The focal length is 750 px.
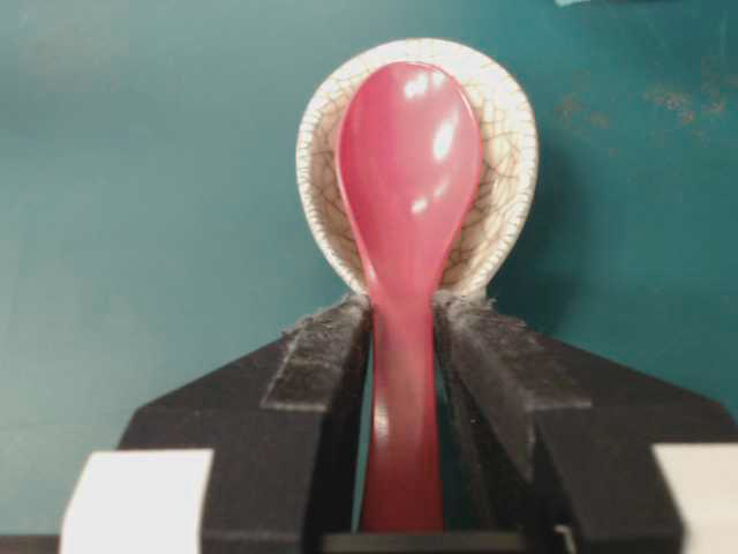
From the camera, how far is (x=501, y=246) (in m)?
0.181

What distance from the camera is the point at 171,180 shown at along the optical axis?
228 millimetres

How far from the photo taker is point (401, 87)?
0.193 metres

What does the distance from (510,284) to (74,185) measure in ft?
0.444

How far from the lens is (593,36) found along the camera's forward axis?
0.242m

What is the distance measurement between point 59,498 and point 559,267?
0.139 m

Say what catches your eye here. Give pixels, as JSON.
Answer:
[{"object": "spoon", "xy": [404, 300]}]

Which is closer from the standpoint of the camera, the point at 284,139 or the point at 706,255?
the point at 706,255

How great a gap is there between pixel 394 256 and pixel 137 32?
148 millimetres

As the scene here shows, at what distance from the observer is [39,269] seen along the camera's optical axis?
21.6 cm

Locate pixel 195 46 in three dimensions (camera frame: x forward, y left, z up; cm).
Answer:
(25.7, 5.8, 8.3)

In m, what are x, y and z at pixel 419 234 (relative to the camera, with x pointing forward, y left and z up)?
(0.179, -0.013, 0.013)

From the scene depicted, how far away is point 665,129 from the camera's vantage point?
0.220m

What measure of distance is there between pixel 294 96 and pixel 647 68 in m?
0.111

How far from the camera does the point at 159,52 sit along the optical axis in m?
0.257

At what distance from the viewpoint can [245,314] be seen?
0.202 metres

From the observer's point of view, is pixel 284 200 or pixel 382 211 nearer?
pixel 382 211

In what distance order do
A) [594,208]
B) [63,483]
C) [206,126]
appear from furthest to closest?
[206,126] > [594,208] > [63,483]
